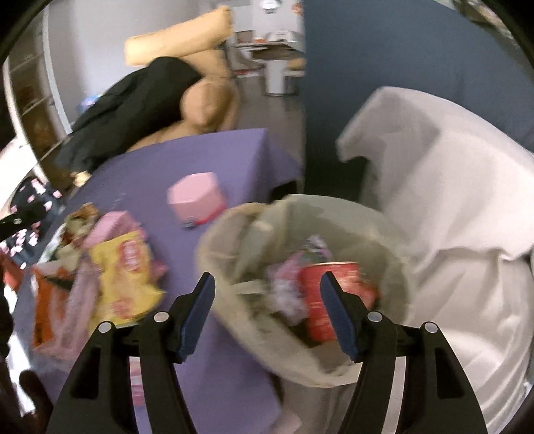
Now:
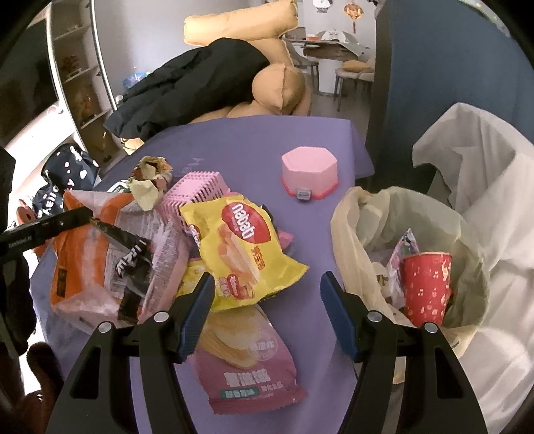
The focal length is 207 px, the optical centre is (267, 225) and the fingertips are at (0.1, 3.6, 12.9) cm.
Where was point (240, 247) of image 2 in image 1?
[126, 278]
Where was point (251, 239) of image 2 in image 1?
[136, 270]
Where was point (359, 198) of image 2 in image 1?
[252, 213]
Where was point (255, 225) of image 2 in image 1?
[140, 258]
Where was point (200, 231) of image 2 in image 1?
[103, 267]
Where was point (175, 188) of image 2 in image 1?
[94, 230]
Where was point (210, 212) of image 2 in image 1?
[108, 251]
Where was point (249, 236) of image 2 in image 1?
[135, 268]
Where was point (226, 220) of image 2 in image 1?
[119, 256]
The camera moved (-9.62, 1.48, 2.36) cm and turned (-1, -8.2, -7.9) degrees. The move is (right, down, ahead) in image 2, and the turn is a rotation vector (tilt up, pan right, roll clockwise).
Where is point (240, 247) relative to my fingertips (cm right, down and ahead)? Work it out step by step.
Same point in image 1: (126, 278)
Lens distortion: too large to triangulate
Depth ~ 15.7 cm
Right of the camera = (x - centre x) * depth / focal length = (240 - 267) * 15.7 / 207 = -2.0 cm
Down from the camera = (y - centre y) * depth / focal length = (247 - 225) * 15.7 / 207 = 1.7 cm
Offset = (right, down, depth) - fingertips = (-2.0, 1.7, 15.7) - (0.1, 3.6, 12.9) = (-2.1, -1.9, 2.8) cm
Between the fingers? no
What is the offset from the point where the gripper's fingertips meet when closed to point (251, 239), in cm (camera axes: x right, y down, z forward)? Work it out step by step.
Same point in image 1: (136, 270)
Lens distortion: too large to triangulate
Depth ~ 16.0 cm
Right of the camera = (x - centre x) * depth / focal length = (251 - 267) * 16.0 / 207 = -1.2 cm
Down from the camera = (y - centre y) * depth / focal length = (239 - 225) * 16.0 / 207 = 1.1 cm
Offset = (right, down, depth) - fingertips = (-1.2, 1.1, 16.0) - (0.1, 3.6, 12.9) = (-1.3, -2.5, 3.1) cm
Between the fingers? no
